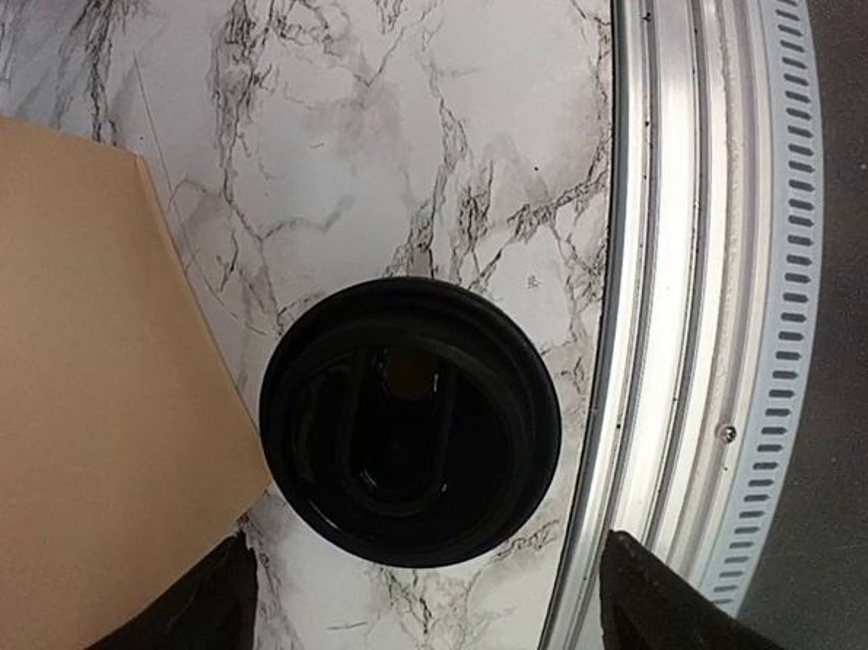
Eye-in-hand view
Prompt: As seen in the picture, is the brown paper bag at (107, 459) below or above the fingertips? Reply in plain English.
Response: In the picture, the brown paper bag at (107, 459) is above the fingertips.

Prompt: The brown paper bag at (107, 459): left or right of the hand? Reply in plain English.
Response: Relative to my fingers, the brown paper bag at (107, 459) is on my left.

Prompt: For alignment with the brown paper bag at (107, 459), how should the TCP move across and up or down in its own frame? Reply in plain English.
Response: The sideways and vertical offset from the gripper's axis to the brown paper bag at (107, 459) is 11.8 cm to the left and 2.7 cm down.

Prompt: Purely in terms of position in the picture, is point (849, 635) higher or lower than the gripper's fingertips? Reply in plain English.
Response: Point (849, 635) is lower in the picture.

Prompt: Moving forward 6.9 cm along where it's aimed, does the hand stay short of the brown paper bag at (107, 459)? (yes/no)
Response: No.

